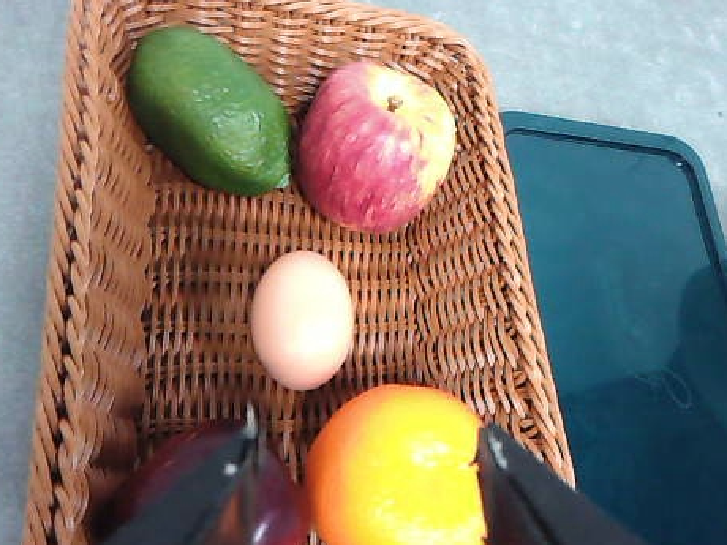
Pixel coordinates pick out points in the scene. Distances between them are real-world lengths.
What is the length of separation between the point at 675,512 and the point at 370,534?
0.199 m

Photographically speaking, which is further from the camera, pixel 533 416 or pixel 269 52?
pixel 269 52

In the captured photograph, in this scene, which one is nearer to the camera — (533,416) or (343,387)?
(533,416)

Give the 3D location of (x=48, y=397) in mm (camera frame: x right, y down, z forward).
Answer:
(-102, 41, 236)

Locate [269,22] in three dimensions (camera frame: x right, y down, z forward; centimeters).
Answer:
(-4.5, -11.9, 34.4)

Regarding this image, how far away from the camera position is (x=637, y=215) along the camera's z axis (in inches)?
17.63

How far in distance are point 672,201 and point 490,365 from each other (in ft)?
0.733

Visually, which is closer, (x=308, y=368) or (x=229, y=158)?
(x=308, y=368)

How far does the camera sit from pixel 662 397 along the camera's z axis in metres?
0.397

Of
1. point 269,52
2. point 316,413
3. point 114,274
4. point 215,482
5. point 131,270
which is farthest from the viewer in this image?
point 269,52

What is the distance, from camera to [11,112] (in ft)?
1.121

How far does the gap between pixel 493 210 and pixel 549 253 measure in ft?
0.301

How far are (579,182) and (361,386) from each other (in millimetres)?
205

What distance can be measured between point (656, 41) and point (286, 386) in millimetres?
407

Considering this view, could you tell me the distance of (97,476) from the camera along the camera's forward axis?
0.247m

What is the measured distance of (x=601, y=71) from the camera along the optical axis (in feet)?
1.637

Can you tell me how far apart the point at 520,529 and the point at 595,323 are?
0.324 metres

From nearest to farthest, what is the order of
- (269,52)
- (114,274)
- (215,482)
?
(215,482) → (114,274) → (269,52)

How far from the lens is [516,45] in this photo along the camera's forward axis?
0.479m

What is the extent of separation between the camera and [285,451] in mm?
310

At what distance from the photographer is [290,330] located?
291 mm

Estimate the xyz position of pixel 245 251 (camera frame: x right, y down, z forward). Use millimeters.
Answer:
(-56, -10, 341)

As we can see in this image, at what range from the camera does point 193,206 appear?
341mm
